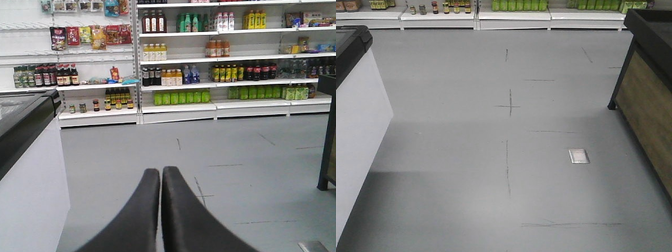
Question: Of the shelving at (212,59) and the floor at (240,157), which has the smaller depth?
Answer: floor

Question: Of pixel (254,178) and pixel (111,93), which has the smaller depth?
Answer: pixel (254,178)

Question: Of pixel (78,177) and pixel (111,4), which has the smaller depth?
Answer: pixel (78,177)

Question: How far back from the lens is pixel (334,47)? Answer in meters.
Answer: 3.48

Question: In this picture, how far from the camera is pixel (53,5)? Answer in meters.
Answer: 3.05

